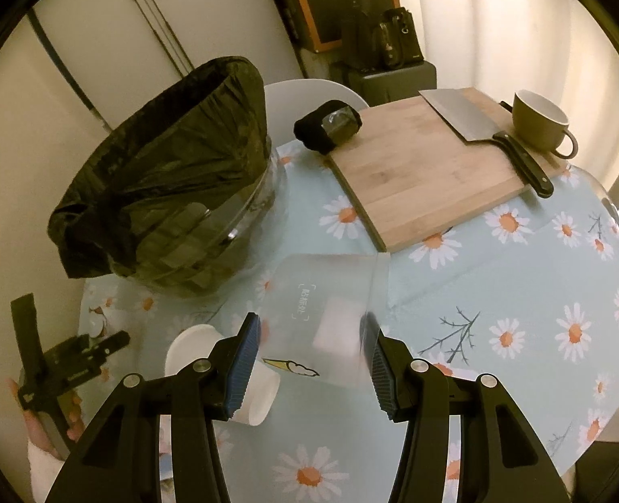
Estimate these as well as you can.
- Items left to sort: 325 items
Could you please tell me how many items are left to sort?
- 325 items
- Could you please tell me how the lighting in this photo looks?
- The lighting is soft and somewhat dim, with a warm glow coming through the pale curtain at the upper right.
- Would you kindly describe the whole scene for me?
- A table with a light blue daisy-patterned cloth holds a wooden cutting board with a cleaver on it, a mug, and a bin lined with a black bag. In the foreground, black gripper jaws are around a translucent plastic item, with a white cup lying nearby. Another hand-held black device is visible at the left edge.
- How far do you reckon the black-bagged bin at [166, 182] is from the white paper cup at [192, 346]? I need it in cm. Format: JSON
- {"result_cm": 13.8}
